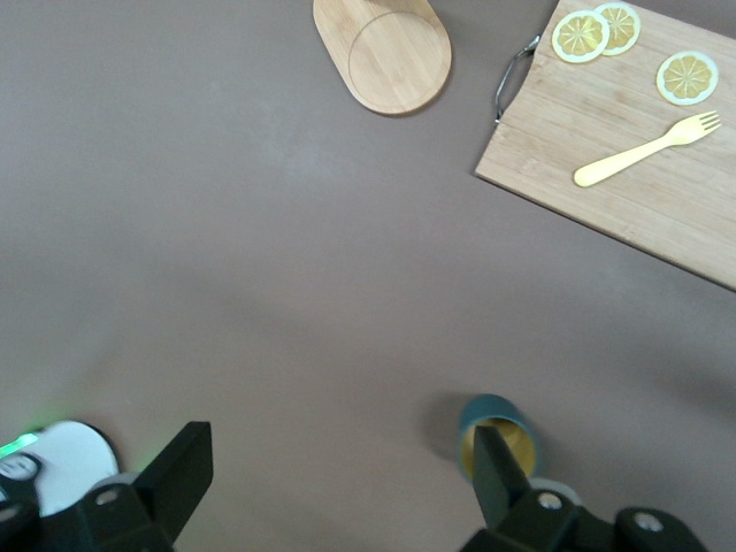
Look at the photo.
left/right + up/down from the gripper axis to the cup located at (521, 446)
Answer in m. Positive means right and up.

(0.169, -0.141)

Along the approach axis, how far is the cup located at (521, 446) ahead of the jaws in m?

0.297

